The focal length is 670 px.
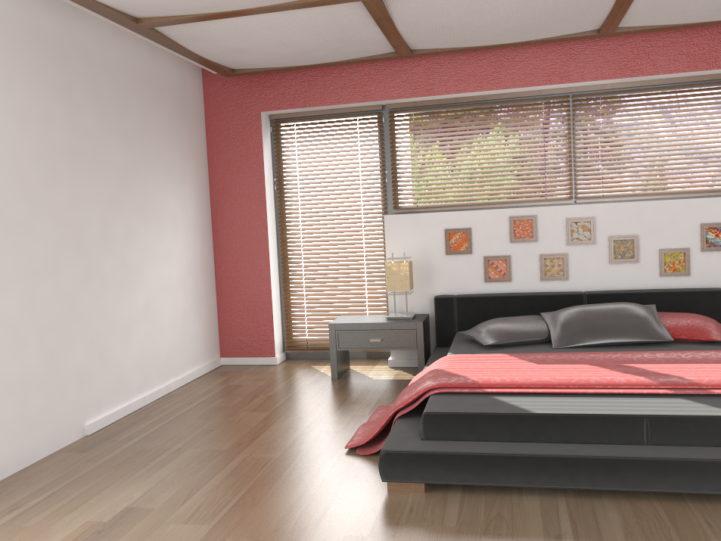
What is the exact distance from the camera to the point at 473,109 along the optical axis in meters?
5.31

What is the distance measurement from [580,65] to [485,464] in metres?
3.37

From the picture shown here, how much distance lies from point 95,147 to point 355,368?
8.29ft

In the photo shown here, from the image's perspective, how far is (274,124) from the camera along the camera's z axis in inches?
224

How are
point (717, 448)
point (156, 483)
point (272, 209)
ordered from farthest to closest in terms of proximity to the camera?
point (272, 209)
point (156, 483)
point (717, 448)

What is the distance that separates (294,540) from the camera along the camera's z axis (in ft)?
8.13

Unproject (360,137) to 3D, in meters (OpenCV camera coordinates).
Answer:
(0.00, -1.10, 5.51)

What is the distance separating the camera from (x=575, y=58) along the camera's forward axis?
4.95 meters

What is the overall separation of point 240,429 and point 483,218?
242 centimetres

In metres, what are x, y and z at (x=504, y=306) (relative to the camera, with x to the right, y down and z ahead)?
(1.05, 0.27, 4.92)

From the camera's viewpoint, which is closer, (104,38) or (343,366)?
(104,38)

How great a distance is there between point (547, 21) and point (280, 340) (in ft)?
10.7

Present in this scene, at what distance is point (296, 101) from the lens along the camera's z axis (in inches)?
213

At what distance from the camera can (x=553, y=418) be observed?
9.32 feet

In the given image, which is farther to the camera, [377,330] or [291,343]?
[291,343]

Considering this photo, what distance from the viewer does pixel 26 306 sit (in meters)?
3.44

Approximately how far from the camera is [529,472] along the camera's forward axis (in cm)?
272

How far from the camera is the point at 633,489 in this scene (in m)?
2.65

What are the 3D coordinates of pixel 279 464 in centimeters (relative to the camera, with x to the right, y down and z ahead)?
(-39, 95, 327)

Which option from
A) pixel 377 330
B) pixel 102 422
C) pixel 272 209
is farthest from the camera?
pixel 272 209

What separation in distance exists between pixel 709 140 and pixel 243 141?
361cm

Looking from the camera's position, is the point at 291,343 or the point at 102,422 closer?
the point at 102,422

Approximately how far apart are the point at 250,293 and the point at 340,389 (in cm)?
138
